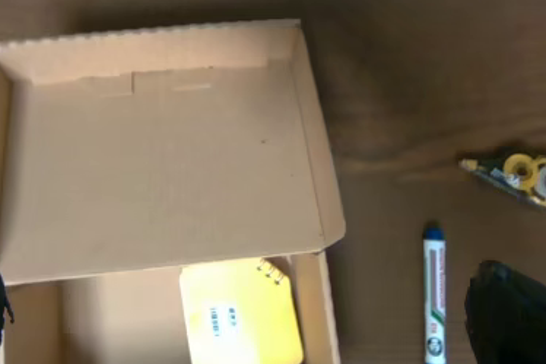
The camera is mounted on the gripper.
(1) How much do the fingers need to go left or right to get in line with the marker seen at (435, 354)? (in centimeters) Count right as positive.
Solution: 15.3
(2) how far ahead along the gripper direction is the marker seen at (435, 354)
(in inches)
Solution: 7.2
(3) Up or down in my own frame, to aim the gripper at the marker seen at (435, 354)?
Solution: down
